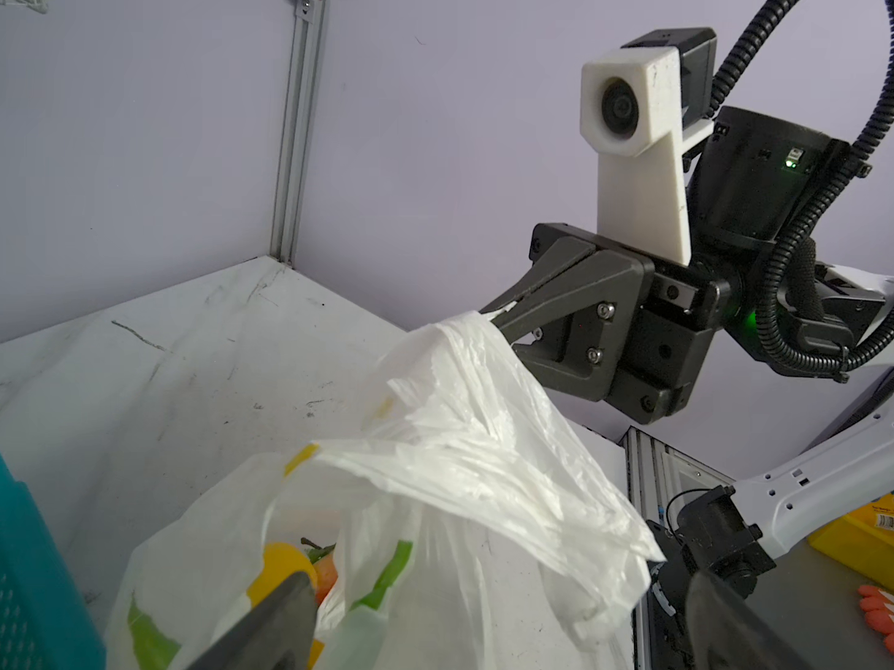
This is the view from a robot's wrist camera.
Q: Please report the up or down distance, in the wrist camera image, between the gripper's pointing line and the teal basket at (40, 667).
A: Down: 128 millimeters.
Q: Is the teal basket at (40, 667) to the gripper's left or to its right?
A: Left.
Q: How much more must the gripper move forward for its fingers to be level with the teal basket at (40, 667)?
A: Around 59 millimeters.
